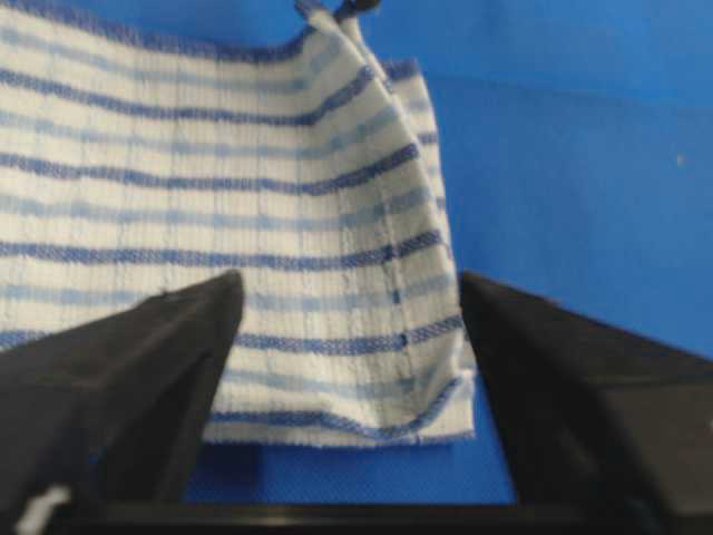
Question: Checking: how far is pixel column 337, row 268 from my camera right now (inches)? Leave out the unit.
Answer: 8.4

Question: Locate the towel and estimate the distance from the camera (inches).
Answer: column 223, row 223, 8.3 inches

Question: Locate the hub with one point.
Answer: No hub visible

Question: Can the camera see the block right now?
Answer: No

